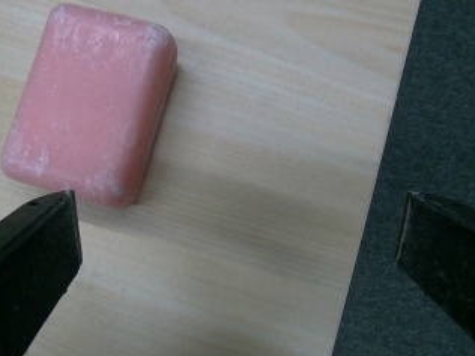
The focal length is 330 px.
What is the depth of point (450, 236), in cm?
7.3
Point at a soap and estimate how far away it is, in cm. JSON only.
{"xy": [78, 141], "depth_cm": 12.6}
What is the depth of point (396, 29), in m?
0.154
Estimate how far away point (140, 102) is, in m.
0.129
